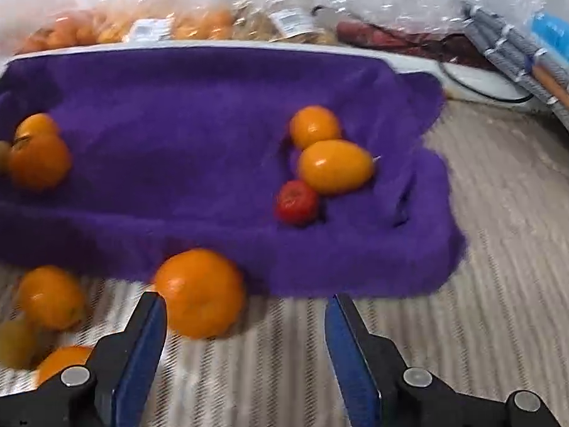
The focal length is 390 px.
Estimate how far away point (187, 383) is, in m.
0.158
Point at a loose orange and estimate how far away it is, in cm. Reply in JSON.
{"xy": [199, 292], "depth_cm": 15.8}
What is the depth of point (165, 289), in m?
0.159
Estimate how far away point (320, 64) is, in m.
0.305
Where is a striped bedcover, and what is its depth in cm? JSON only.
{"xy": [519, 342], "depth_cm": 15.7}
